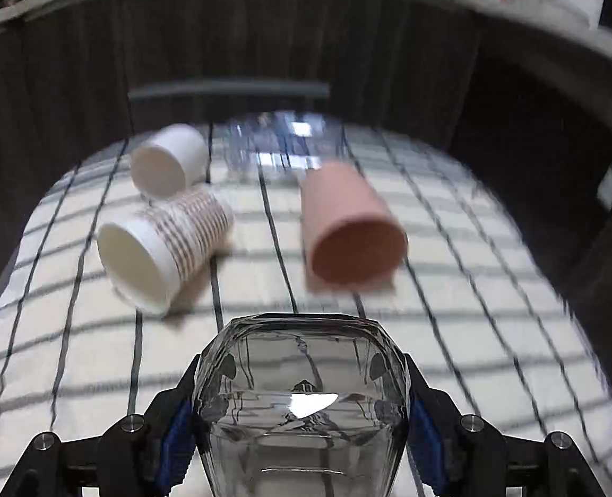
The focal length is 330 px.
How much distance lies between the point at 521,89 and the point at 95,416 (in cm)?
91.7

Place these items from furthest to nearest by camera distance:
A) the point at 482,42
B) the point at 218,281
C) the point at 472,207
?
the point at 482,42 → the point at 472,207 → the point at 218,281

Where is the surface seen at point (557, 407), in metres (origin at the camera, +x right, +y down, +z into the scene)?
(0.212, 0.126, 0.187)

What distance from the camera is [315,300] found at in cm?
24.7

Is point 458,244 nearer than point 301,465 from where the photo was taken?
No

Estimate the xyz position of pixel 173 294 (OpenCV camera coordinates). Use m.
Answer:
(-0.087, 0.029, 0.201)

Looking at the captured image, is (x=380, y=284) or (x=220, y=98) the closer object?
(x=380, y=284)

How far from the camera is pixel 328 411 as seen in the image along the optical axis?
80mm

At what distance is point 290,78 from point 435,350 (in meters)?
0.829

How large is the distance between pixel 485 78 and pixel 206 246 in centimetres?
88.9

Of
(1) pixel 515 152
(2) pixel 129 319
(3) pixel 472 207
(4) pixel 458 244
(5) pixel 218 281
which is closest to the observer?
(2) pixel 129 319

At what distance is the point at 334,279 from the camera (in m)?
0.252

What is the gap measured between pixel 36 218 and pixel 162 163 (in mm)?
181

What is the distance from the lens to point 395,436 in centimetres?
7.8

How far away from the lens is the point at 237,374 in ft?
0.301

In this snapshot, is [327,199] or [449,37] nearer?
[327,199]

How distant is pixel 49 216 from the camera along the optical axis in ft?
0.938

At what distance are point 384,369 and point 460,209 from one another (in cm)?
33.2

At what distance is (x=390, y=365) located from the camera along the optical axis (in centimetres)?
9.9

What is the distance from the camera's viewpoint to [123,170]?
35.7 cm

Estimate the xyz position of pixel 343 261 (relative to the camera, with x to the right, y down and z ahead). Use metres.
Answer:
(0.030, 0.011, 0.262)

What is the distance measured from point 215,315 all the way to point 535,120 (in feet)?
2.455

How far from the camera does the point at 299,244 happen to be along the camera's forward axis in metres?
0.292
